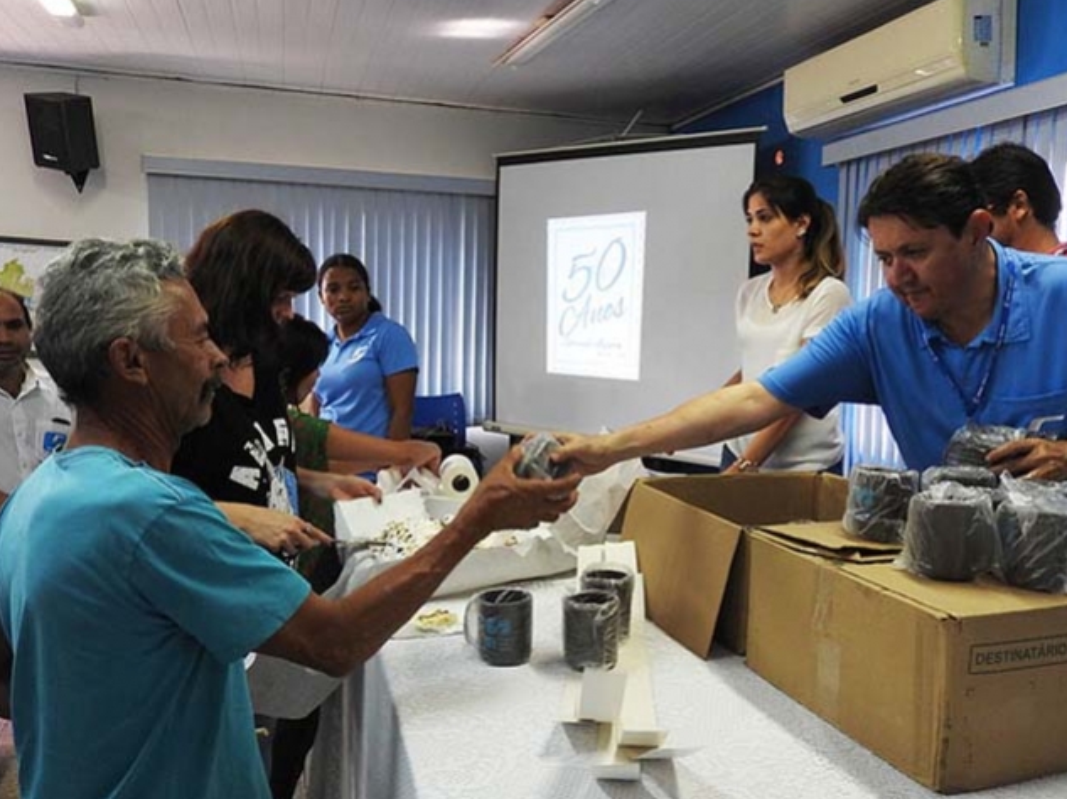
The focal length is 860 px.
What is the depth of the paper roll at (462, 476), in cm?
205.3
